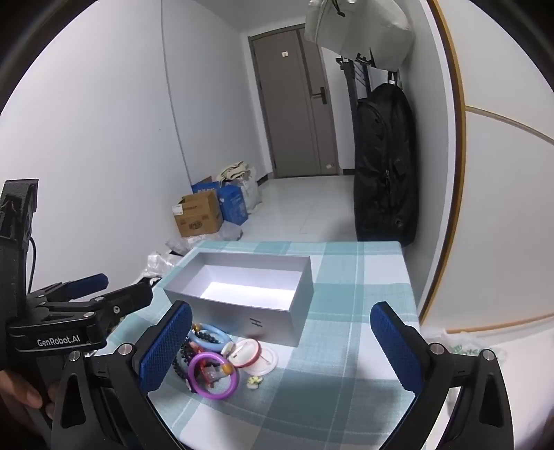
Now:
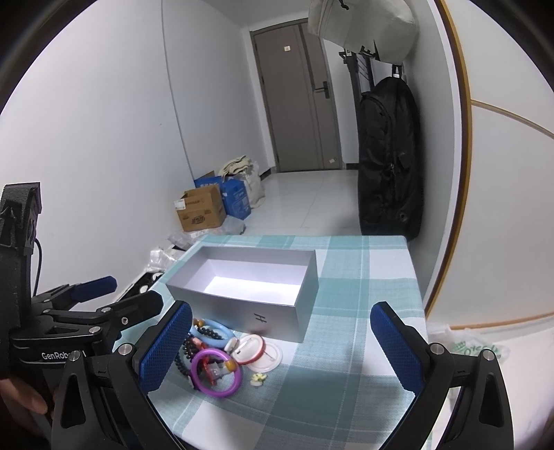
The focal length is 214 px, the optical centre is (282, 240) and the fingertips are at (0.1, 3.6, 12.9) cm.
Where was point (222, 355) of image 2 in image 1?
[219, 359]
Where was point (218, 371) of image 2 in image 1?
[215, 374]
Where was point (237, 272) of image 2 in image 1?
[234, 278]
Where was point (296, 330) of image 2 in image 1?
[292, 334]
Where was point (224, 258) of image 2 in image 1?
[221, 263]
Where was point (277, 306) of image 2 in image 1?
[273, 311]
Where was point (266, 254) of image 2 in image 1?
[262, 260]
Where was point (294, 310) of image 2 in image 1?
[289, 315]
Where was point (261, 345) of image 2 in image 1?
[257, 349]
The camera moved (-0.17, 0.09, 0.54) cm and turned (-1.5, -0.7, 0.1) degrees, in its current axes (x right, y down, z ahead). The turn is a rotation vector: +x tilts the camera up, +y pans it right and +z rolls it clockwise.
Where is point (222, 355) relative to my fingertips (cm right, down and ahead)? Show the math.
Match in image 1: (219, 359)
Lens distortion: too large to triangulate
Depth ≈ 18.5 cm
Right of the camera ≈ -5.9 cm
Down from the camera ≈ 11.5 cm
From the fingertips = (right, down, depth) - fingertips = (-5.9, 11.5, 18.5) - (0.1, 3.6, 12.9) = (-6.0, 7.9, 5.6) cm
If I closed now, would that point be between the fingertips? no
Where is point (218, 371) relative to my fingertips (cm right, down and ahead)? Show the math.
Match in image 1: (215, 374)
Lens distortion: too large to triangulate
Depth ≈ 18.7 cm
Right of the camera ≈ -6.7 cm
Down from the camera ≈ 13.7 cm
From the fingertips = (right, down, depth) - fingertips = (-6.7, 13.7, 18.7) - (0.1, 3.6, 12.9) = (-6.8, 10.1, 5.8) cm
If I closed now, would that point be between the fingertips? no
